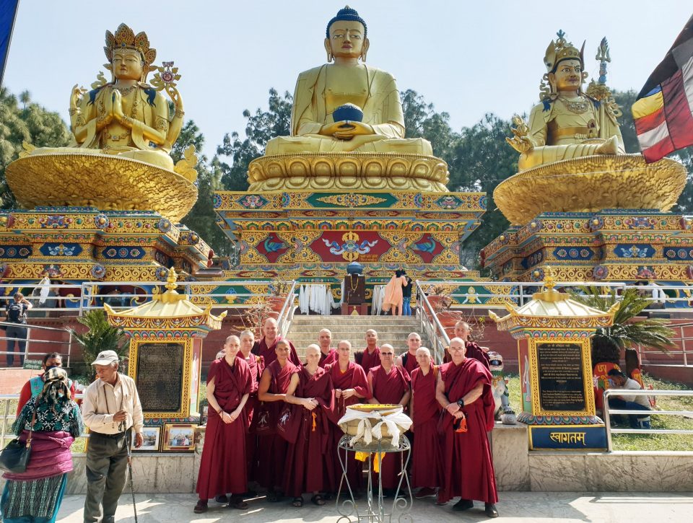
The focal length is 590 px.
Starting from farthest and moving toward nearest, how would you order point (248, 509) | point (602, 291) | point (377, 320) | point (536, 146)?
point (536, 146)
point (602, 291)
point (377, 320)
point (248, 509)

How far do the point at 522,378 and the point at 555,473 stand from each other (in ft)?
3.51

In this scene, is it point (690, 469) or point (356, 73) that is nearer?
point (690, 469)

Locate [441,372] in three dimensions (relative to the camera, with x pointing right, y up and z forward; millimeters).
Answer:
(908, -1064, 5688)

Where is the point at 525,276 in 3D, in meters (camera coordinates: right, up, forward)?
(4.99, -0.42, 16.59)

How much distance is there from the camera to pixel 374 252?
14844 millimetres

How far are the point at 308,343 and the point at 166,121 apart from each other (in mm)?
10932

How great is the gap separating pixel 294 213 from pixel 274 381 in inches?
369

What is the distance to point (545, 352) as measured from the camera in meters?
6.54

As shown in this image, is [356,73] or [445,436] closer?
[445,436]

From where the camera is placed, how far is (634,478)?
605 cm

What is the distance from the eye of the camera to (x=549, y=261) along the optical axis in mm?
14977

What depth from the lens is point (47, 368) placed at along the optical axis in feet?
15.4

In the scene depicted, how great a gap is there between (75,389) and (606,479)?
563 cm

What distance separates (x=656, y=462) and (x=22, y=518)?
19.0ft

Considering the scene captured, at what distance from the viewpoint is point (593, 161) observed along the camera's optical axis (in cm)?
1579

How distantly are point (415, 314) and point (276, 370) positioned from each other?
236 inches

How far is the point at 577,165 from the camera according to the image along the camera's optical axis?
15922mm

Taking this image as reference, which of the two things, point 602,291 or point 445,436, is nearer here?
point 445,436

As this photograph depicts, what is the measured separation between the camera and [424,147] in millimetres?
16219

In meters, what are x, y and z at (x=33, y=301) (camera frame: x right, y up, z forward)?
(-6.81, -0.86, 12.94)

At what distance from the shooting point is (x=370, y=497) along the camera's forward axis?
454 centimetres

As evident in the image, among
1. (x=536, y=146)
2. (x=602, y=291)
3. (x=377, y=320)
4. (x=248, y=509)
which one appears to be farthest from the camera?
(x=536, y=146)
